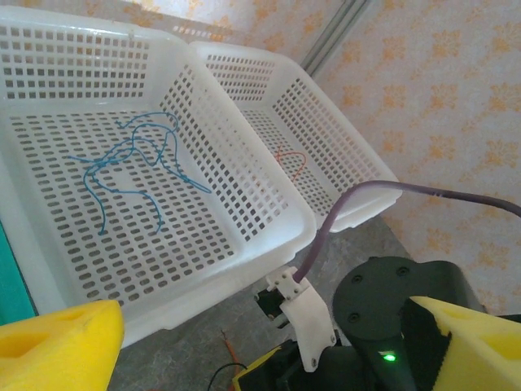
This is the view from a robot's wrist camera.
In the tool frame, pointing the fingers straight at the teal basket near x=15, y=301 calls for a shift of 13.9 cm to the left and 6.0 cm down.
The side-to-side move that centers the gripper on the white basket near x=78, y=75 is 22.3 cm to the left.
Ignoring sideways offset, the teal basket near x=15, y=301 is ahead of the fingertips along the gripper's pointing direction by 6.5 cm.
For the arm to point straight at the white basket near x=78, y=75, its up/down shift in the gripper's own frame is 3.6 cm up.
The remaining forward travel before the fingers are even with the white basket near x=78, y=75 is 33.8 cm.
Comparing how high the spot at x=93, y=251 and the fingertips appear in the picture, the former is higher.
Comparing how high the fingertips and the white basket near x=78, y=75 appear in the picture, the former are lower.
